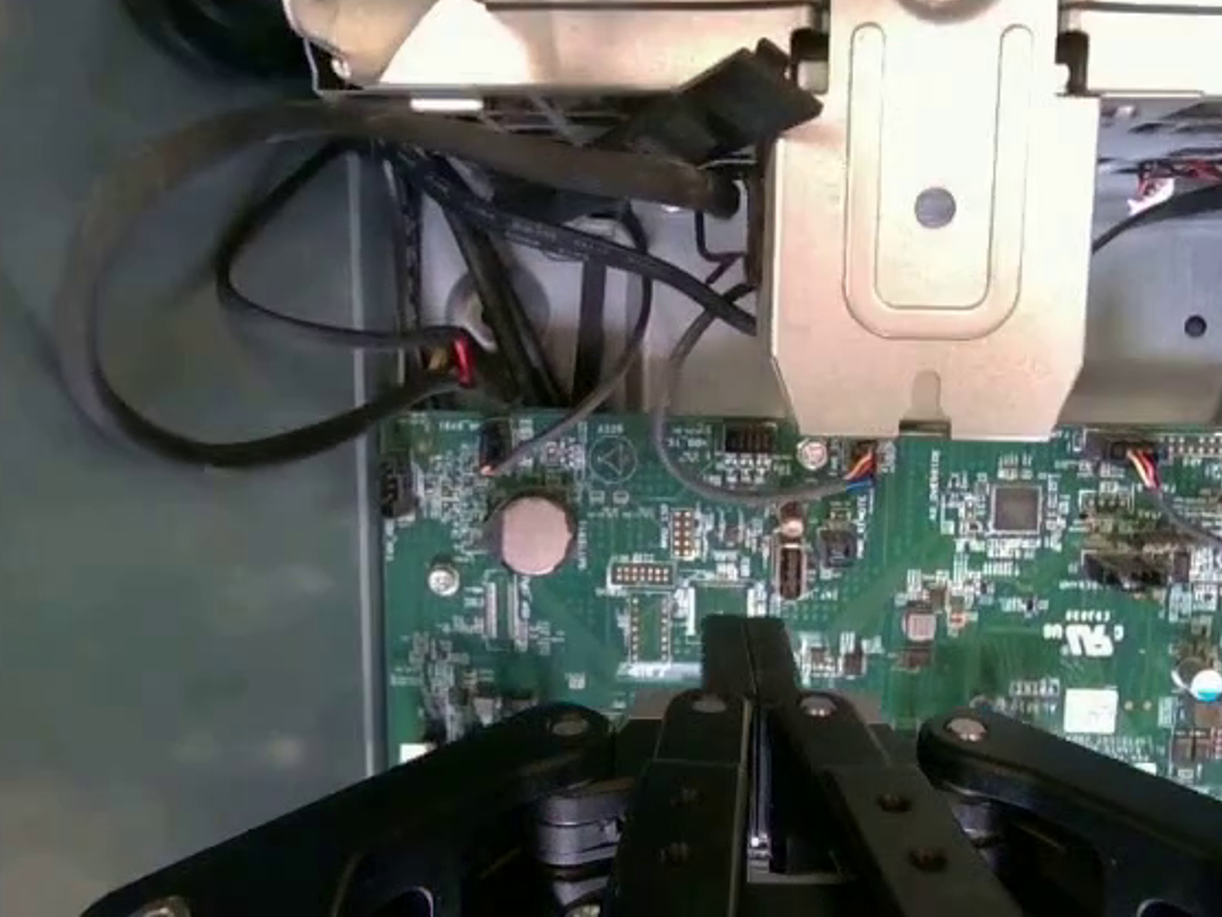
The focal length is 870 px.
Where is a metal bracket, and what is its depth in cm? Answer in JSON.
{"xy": [930, 203], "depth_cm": 13.0}
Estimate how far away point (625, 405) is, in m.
0.229
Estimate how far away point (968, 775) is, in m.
0.097
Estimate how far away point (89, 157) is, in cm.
11.8
